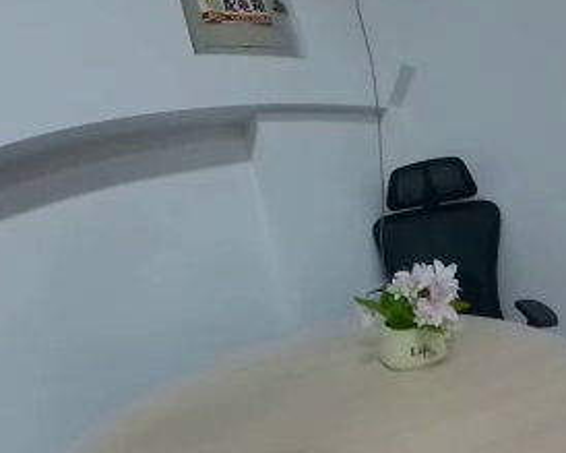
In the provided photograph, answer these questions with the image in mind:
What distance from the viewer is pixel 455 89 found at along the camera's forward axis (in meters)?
1.224

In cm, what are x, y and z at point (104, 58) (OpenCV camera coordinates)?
(-51.6, -53.8, 86.4)

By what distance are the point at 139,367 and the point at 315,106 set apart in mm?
1156

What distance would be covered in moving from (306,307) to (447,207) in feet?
2.306

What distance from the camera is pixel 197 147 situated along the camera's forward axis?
3.729ft

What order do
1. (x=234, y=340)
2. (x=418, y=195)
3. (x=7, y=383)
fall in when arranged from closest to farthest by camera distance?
(x=7, y=383) → (x=234, y=340) → (x=418, y=195)

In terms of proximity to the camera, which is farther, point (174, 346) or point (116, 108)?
point (174, 346)

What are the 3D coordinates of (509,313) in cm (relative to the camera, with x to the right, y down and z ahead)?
(94.3, 30.0, 112.3)

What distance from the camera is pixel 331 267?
1254 millimetres

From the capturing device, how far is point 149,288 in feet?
3.172

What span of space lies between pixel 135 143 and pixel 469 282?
1.319 m

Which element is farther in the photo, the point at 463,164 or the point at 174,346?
the point at 463,164

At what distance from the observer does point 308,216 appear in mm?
1225

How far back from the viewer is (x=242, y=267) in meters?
1.155

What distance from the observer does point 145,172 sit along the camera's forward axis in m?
1.027

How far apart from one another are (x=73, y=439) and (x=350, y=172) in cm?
145.9

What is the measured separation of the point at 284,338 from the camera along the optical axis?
81.9cm

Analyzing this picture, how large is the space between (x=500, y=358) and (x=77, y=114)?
115.6 cm

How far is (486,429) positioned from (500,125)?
1160 mm

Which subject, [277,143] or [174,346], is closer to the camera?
[174,346]

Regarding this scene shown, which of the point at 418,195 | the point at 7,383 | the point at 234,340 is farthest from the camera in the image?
the point at 418,195

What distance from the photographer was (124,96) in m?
0.878

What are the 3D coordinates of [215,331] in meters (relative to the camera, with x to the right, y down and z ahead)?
(-0.243, 0.374, 1.061)
